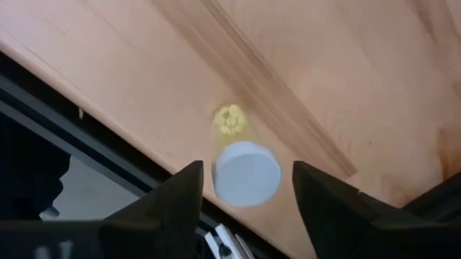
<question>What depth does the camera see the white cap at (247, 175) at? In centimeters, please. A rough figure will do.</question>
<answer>approx. 9 cm</answer>
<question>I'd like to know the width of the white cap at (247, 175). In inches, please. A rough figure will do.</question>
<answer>approx. 1 in</answer>
